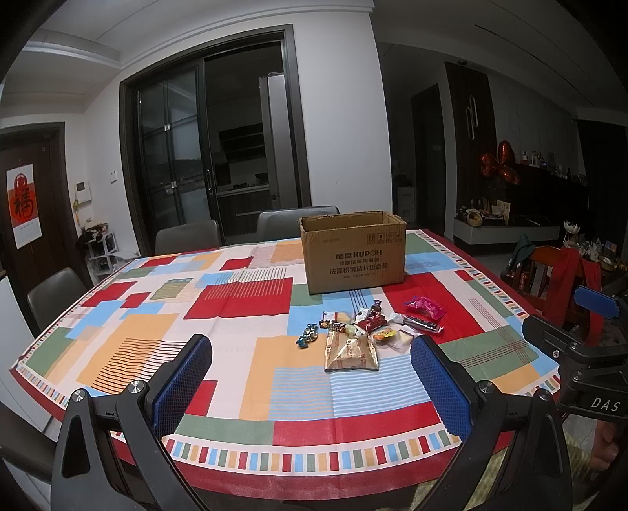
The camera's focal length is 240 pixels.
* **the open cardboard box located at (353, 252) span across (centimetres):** 23
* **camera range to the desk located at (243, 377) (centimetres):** 34
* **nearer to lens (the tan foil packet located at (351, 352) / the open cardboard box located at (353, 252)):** tan foil packet
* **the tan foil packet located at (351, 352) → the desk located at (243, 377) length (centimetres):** 17
